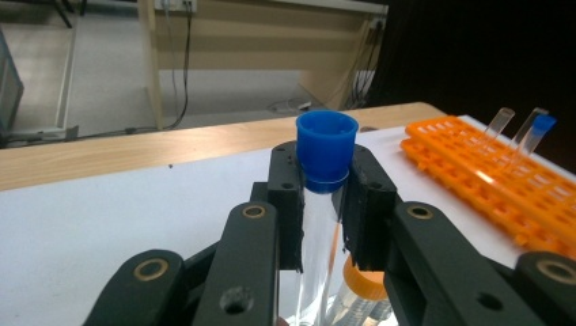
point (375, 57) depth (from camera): 1.84 metres.
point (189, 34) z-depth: 1.37 metres.
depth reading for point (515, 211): 0.34 metres.
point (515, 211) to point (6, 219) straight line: 0.51 metres.
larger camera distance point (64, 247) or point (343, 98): Point (343, 98).
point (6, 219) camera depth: 0.24 metres.
